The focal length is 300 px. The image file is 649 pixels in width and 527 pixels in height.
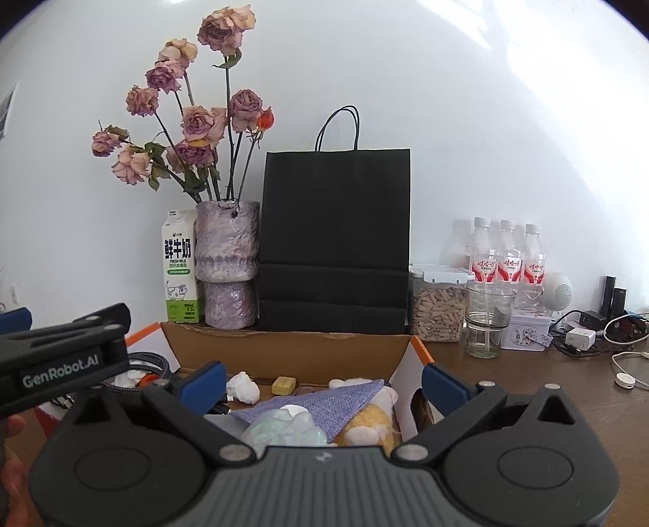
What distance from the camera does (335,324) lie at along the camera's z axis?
20.49 inches

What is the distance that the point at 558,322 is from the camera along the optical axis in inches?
19.91

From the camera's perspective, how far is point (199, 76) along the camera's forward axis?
55.9cm

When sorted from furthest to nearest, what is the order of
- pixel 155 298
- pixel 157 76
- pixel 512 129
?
pixel 155 298 → pixel 512 129 → pixel 157 76

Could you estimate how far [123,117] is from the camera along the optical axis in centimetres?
60.7

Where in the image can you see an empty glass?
(487, 320)

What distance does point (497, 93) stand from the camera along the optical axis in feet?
1.579

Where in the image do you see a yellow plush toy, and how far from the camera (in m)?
(369,426), 0.199 m

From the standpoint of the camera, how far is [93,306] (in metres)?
0.749

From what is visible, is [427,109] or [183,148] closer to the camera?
[183,148]

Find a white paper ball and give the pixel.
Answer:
(243, 389)

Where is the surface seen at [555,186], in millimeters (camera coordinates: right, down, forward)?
(521, -242, 503)

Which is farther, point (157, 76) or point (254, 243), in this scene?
point (254, 243)

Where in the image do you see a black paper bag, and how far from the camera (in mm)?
(335, 243), 500 mm

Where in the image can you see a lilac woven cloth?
(341, 405)

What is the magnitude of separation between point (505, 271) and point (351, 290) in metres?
0.311

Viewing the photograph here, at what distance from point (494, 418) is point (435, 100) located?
648 millimetres

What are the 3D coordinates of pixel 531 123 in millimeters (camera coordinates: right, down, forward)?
(467, -383, 483)

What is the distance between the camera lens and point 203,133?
395mm

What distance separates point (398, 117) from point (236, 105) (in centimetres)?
32.6

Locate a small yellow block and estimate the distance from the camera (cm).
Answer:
[283,385], 33.1 cm

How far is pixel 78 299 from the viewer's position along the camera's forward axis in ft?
2.485
